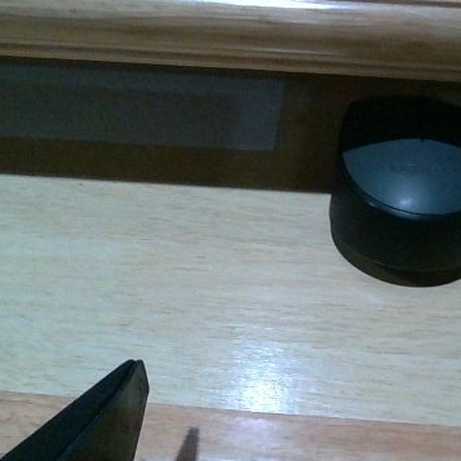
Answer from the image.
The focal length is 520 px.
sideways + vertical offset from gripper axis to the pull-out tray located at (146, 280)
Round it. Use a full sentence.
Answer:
The sideways and vertical offset from the gripper's axis to the pull-out tray located at (146, 280) is 6 centimetres left and 3 centimetres down.
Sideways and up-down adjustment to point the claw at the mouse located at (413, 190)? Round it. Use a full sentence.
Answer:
In the wrist camera view, aligning the jaws with the mouse located at (413, 190) takes a move of 3 centimetres right and 0 centimetres up.
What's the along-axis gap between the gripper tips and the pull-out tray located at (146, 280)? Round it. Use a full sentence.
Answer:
The remaining forward travel before the fingers are even with the pull-out tray located at (146, 280) is 8 centimetres.
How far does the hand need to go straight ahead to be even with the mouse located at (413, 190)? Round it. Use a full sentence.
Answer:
The forward offset of the mouse located at (413, 190) from the gripper's fingertips along the approach axis is 9 centimetres.
